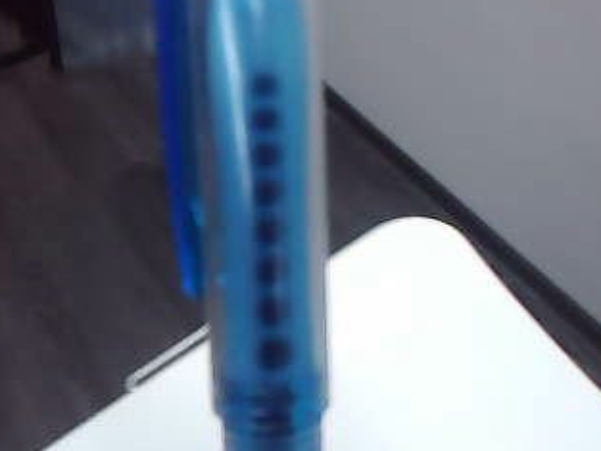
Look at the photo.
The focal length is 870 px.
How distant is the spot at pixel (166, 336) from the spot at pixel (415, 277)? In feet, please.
2.8

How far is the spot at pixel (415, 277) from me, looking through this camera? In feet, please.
2.2

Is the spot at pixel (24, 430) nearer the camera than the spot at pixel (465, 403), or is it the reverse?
spot at pixel (465, 403)

